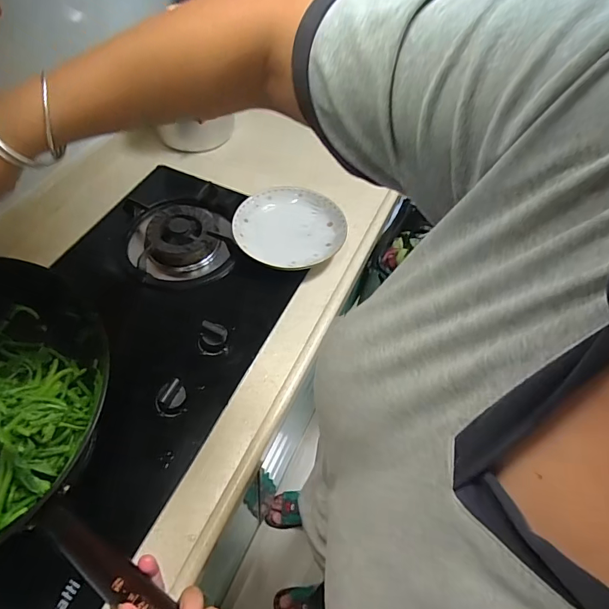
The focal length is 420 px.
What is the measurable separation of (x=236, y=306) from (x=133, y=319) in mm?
167

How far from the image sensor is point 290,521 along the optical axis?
126.6 cm

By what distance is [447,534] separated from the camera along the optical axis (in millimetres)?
202

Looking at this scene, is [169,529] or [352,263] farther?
[352,263]

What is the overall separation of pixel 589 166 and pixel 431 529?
17.7 cm

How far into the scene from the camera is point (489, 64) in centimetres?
20.6

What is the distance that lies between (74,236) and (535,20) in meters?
0.86

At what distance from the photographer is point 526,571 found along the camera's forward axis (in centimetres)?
17.2

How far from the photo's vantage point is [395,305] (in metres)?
0.27

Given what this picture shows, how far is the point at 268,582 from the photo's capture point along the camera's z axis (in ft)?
3.90

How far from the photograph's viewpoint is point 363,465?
0.27 metres

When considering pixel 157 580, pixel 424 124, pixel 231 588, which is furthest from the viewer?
pixel 231 588

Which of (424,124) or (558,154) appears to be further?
(424,124)

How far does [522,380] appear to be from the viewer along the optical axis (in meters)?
0.20

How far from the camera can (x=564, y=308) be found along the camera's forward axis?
19.0 centimetres

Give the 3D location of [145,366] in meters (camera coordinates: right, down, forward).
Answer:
(-0.235, 0.091, 0.591)

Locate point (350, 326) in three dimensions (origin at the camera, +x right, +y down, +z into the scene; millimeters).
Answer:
(31, 16, 300)

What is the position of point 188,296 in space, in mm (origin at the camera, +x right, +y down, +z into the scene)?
(-198, -13, 692)

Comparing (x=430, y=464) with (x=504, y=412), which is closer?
(x=504, y=412)

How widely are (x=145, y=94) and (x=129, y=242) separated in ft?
1.74

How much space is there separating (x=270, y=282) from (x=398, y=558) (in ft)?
1.83

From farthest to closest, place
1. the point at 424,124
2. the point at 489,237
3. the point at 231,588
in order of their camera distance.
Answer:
1. the point at 231,588
2. the point at 424,124
3. the point at 489,237

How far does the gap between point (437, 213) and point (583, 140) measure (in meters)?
0.11
